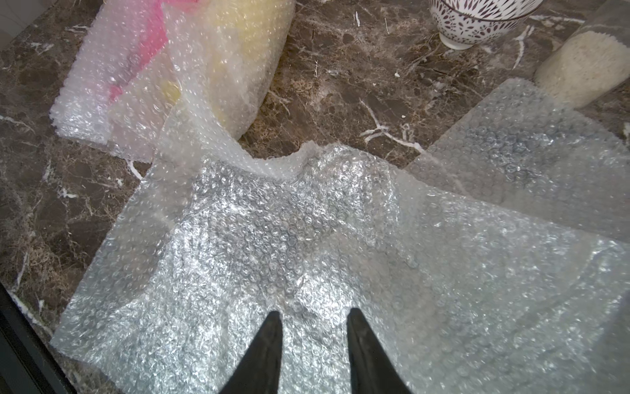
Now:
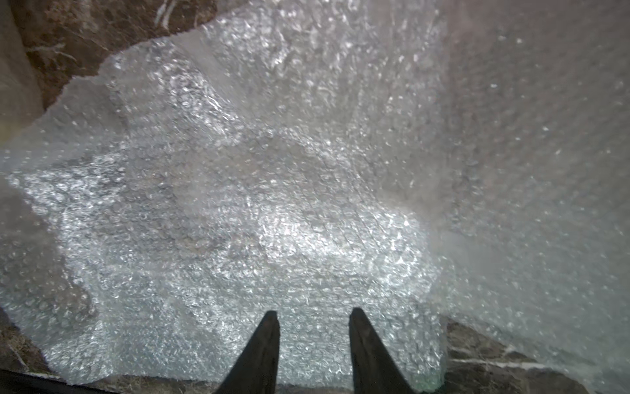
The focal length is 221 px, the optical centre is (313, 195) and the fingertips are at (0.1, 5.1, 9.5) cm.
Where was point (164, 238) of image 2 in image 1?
[260, 274]
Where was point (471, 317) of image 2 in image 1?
out of view
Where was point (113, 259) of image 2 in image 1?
[203, 258]
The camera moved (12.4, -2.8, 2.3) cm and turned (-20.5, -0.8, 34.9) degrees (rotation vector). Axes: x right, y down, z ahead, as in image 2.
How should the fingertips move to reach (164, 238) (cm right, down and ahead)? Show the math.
In image 1: (260, 274)
Lens distortion: small
Without the rotation = (260, 274) rotated by (20.5, 0.8, -34.9) degrees = (295, 210)
Parallax in x = 295 - 164 = 131 px
Pixels from centre = 295 - 313 = -18 px
Depth = (focal length * move right - pixels from centre * move ahead) / parallax = (221 * 12.4 - (-18) * 2.3) / 131 = (2740.4 - (-41.4)) / 131 = 2781.8 / 131 = 21.2 cm
Right of the camera ~ -14.3 cm
Down from the camera ~ 3.9 cm
From the fingertips = (right, down, depth) - fingertips = (-14.3, 3.9, 21.2) - (0.1, 5.1, 9.5) = (-14.4, -1.2, 11.7) cm
Would closing now pinch that exact spot? no
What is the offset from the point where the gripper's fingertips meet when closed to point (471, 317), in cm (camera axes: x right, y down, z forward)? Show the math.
In image 1: out of view, so can't triangulate
Estimated depth ~ 18.1 cm
Right of the camera ~ 12.9 cm
Down from the camera ~ 9.3 cm
From the fingertips = (right, down, depth) - fingertips = (12.9, 9.3, 18.1) - (0.1, 5.1, 9.5) = (12.8, 4.2, 8.6) cm
Would closing now pinch that exact spot? no
